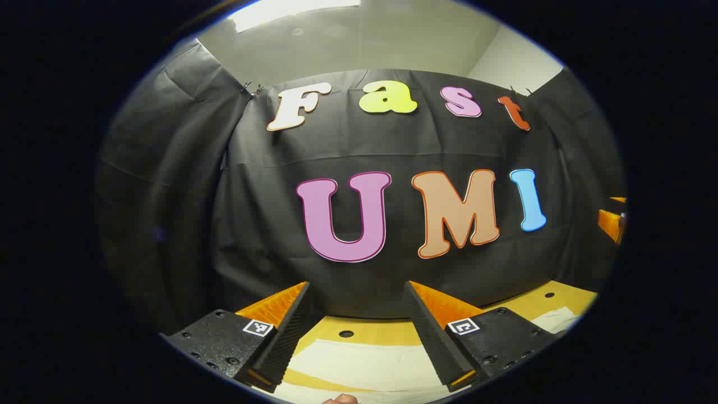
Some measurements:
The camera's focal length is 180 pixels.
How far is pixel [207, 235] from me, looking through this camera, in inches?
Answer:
21.0 in
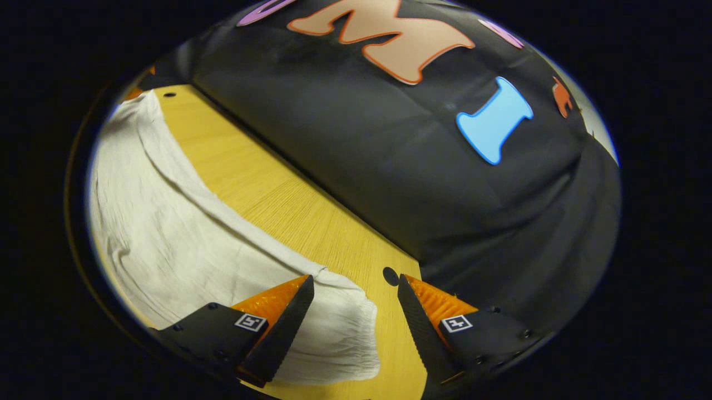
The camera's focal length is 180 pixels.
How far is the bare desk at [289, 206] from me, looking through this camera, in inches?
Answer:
12.8 in
